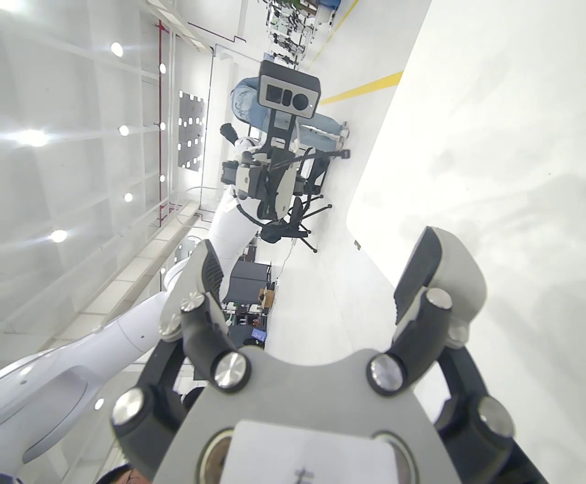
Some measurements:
Of the surface at (490,44) and the surface at (82,182), the camera is closer to the surface at (490,44).
From where the picture was taken, the surface at (526,234) is about 205 millimeters away.
Measured point to point, the surface at (222,412) and the surface at (526,234) are 286 millimeters apart.
The picture puts the surface at (450,59) at a depth of 346 millimeters.
